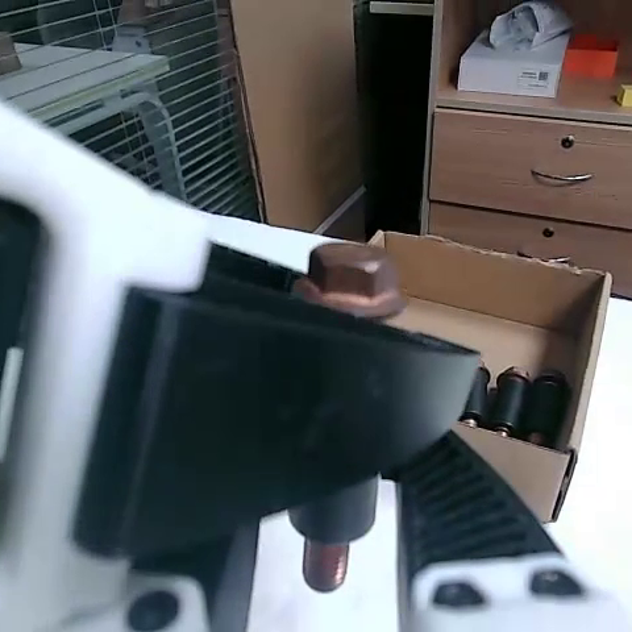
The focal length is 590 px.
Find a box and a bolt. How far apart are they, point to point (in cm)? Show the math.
Box: at (523, 73), depth: about 110.3 cm
Bolt: at (353, 279), depth: about 9.8 cm
Difference across the image: about 54.2 cm
Depth difference = 110.3 - 9.8 = 100.5 cm
Distance = sqrt(difference across the image^2 + depth difference^2) = sqrt(54.2^2 + 100.5^2) = 114.2 cm
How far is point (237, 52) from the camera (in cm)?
102.3
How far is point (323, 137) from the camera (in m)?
1.356
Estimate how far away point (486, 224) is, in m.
1.226
